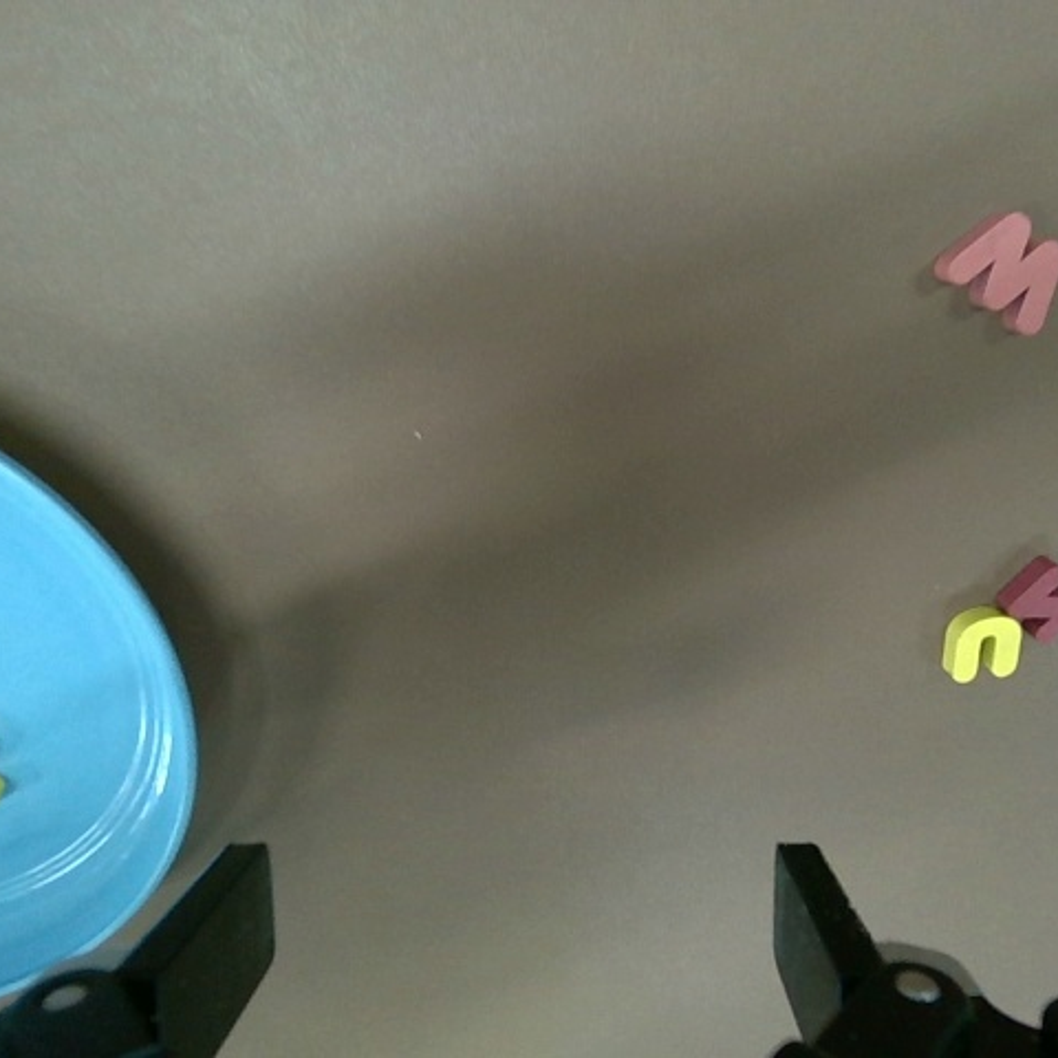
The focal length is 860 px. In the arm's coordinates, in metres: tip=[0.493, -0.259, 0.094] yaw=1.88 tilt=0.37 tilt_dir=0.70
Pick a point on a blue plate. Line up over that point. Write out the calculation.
Blue plate: pixel (12, 627)
Going straight down, the gripper lands at: (495, 612)
Error right in the picture ≈ -0.128 m
Error up in the picture ≈ 0.013 m
Picture right, in the arm's axes = (cos(yaw), sin(yaw)) = (cos(1.88), sin(1.88)) = (-0.304, 0.953)
Picture up, in the arm's axes = (-sin(yaw), cos(yaw)) = (-0.953, -0.304)
Move = error right × picture right + error up × picture up = -0.128 × (-0.304, 0.953) + 0.013 × (-0.953, -0.304) = (0.027, -0.126) m
New position = tip + move = (0.493, -0.259) + (0.027, -0.126) = (0.520, -0.385) m
Length of the move = √(0.027² + (-0.126)²) = 0.129 m
Lined up already (within 0.02 m)? 0.129 ≥ 0.02, so no
